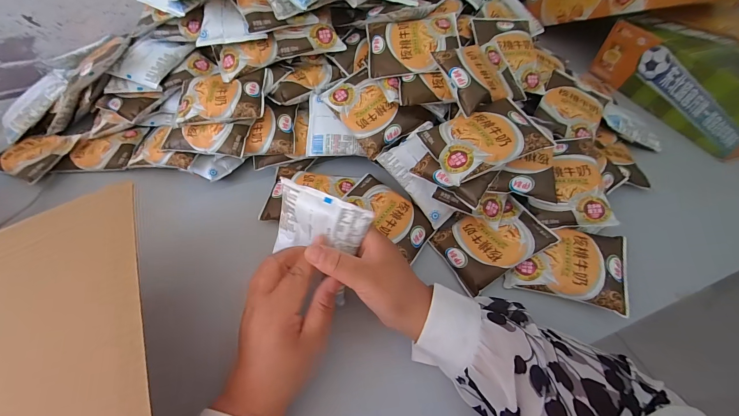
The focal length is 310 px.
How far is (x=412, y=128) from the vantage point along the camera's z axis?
1.508 feet

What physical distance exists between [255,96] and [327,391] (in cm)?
39.2

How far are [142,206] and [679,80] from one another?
0.885 meters

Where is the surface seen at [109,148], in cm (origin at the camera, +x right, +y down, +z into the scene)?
(-42.0, -9.6, 50.4)

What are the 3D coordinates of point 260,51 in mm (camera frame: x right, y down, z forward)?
(-161, -232, 462)

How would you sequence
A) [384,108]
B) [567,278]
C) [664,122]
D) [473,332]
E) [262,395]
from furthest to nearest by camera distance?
[664,122], [384,108], [567,278], [473,332], [262,395]

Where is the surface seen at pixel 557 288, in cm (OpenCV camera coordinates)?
(22.1, 9.4, 36.7)

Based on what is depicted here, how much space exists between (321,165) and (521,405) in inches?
15.46

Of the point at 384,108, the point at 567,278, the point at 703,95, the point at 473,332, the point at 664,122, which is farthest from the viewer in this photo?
the point at 664,122

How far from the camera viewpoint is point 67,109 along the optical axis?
520 millimetres

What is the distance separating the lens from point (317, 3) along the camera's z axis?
0.420 m

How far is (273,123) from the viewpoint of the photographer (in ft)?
1.514

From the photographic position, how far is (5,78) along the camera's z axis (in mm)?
613

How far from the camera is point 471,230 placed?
419mm

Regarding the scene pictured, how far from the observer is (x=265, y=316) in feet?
0.858

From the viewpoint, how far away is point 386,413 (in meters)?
0.332

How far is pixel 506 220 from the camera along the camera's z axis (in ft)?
1.328

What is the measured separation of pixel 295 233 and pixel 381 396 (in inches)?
7.89

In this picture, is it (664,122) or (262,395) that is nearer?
(262,395)

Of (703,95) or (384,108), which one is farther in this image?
(703,95)

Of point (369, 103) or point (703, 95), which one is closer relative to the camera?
point (369, 103)

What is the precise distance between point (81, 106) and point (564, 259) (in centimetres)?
77.6

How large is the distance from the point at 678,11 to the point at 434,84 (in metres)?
0.559
